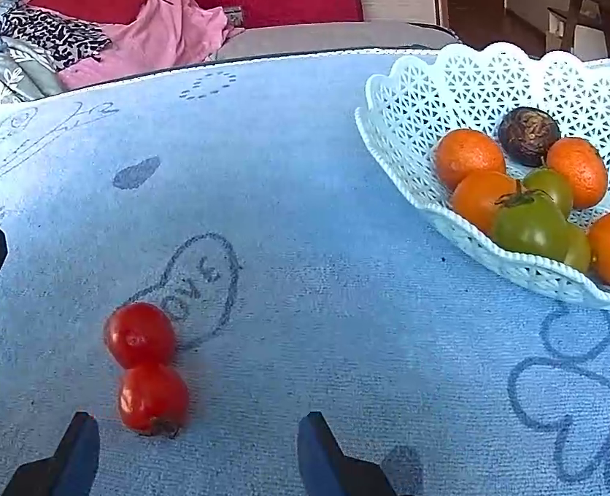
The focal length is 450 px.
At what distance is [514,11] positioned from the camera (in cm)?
398.1

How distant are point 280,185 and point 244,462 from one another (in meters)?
0.165

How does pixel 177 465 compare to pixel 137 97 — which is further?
pixel 137 97

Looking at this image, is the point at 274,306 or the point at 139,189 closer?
the point at 274,306

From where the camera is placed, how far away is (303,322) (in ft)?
0.618

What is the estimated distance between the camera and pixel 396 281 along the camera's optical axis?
201 millimetres

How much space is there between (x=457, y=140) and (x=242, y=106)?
0.655 feet

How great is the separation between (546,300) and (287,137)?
0.200m

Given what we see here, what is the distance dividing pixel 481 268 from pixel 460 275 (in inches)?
0.48

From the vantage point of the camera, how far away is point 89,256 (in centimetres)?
23.1

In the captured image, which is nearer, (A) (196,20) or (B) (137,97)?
(B) (137,97)

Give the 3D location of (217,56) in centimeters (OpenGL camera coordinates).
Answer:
(-32.7, 82.3, -176.9)

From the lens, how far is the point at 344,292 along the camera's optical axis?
0.654 feet

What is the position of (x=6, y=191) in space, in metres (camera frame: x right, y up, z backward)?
(-0.234, 0.053, -0.301)

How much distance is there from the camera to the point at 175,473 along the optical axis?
5.47 inches

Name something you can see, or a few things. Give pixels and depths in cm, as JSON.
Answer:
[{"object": "blue cloth", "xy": [273, 343], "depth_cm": 18.1}]

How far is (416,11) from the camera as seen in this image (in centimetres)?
293.6

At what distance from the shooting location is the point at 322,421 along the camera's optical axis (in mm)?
112
